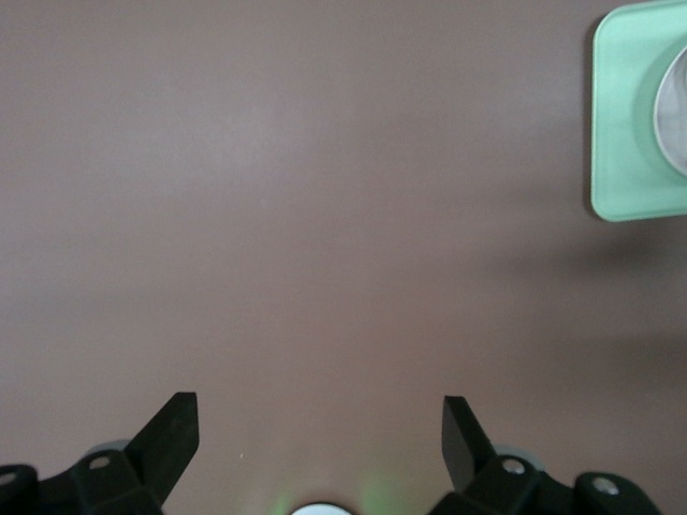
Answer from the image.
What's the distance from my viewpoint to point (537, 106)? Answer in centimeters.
about 54.5 centimeters
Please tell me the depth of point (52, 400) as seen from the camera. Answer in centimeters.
about 70.4 centimeters
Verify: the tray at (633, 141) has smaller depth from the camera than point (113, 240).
yes
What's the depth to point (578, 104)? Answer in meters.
about 0.541 meters
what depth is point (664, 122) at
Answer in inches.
about 20.5 inches
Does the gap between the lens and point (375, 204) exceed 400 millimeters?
yes
